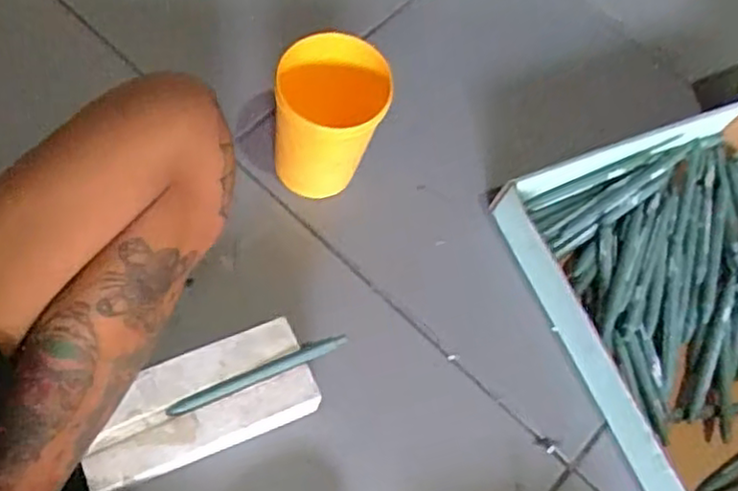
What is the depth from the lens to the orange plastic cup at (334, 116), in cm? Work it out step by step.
Opposite edges: (332, 31), (332, 197)
True size across the view ≈ 13.9 cm
Size in pixels = 197 - 31 = 166 px
Focal length ≈ 700 px
Depth = focal length * true size / size in pixels = 700 * 13.9 / 166 = 58.6 cm
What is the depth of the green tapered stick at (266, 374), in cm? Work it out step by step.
Opposite edges: (167, 416), (345, 337)
True size across the view ≈ 15.1 cm
Size in pixels = sqrt((345 - 167)^2 + (416 - 337)^2) = 195 px
Depth = focal length * true size / size in pixels = 700 * 15.1 / 195 = 54.2 cm
